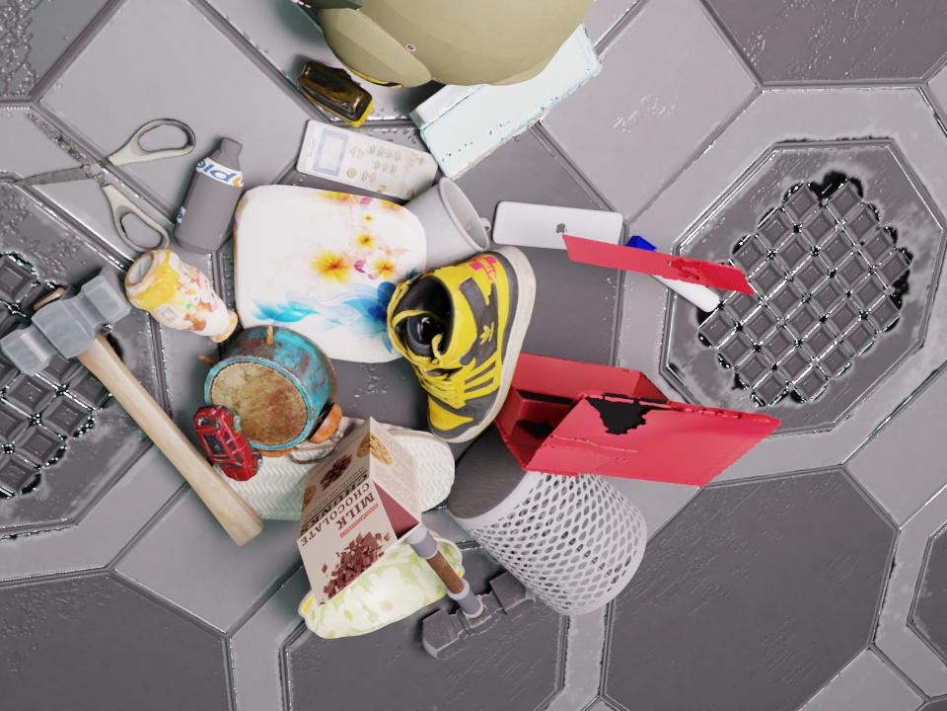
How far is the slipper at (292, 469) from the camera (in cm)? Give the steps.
Edges: (223, 478), (451, 461)
Real size across the line of sight ≈ 25.1 cm
Apparent size = √((451 - 223)² + (478 - 461)²) = 229 px
Focal length ≈ 910 px
Depth = focal length · real size / apparent size = 910 · 25.1 / 229 = 99.7 cm
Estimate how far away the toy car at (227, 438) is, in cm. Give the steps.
Edges: (203, 406), (247, 480)
Real size across the line of sight ≈ 8.5 cm
Apparent size = √((247 - 203)² + (480 - 406)²) = 86 px
Depth = focal length · real size / apparent size = 910 · 8.5 / 86 = 89.9 cm
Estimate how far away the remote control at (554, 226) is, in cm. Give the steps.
Edges: (492, 222), (622, 235)
Real size across the line of sight ≈ 14.0 cm
Apparent size = √((622 - 492)² + (235 - 222)²) = 131 px
Depth = focal length · real size / apparent size = 910 · 14.0 / 131 = 97.3 cm
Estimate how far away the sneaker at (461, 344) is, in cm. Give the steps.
Edges: (462, 260), (461, 443)
Real size across the line of sight ≈ 18.0 cm
Apparent size = √((462 - 461)² + (443 - 260)²) = 183 px
Depth = focal length · real size / apparent size = 910 · 18.0 / 183 = 89.5 cm
